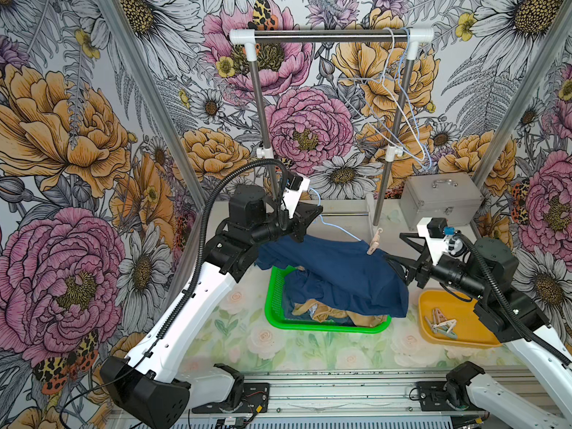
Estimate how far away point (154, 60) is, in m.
0.832
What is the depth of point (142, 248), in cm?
86.3
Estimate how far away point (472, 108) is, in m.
0.955
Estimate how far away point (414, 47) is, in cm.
61.4
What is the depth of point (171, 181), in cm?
103.2
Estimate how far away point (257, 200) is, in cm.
50.0
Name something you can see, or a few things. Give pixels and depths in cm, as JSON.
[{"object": "tan t-shirt", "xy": [319, 313], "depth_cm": 80.4}, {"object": "pink clothespin on blue shirt", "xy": [439, 316], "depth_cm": 88.7}]
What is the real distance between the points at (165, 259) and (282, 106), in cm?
67.8
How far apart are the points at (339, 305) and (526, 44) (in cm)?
93.7
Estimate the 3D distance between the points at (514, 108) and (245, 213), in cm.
96.7
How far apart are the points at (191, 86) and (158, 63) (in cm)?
10.2
